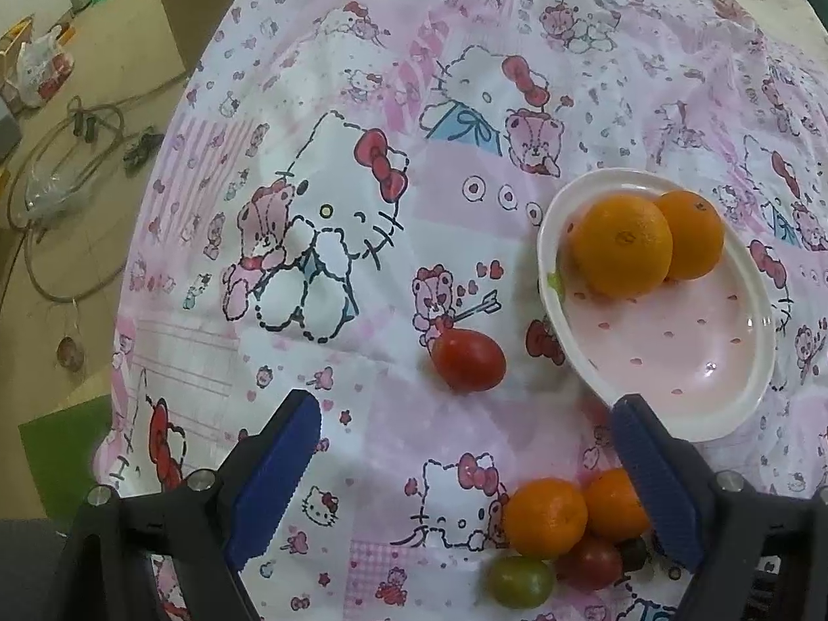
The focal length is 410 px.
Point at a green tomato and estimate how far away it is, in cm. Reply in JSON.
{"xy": [519, 580], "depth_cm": 15.4}
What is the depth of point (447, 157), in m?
0.249
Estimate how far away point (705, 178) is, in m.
0.310
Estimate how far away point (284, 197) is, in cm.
20.4
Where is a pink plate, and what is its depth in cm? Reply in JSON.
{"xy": [692, 353], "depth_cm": 24.7}
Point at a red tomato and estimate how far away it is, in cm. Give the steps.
Position in the image: (467, 358)
Edges: (430, 357), (506, 365)
Span in the image = √((506 − 430)² + (365 − 357)²) = 76 px
Physical span ≈ 3.9 cm
Distance from the camera = focal length × physical span ÷ span in the image = 410 × 3.9 ÷ 76 = 21.0 cm
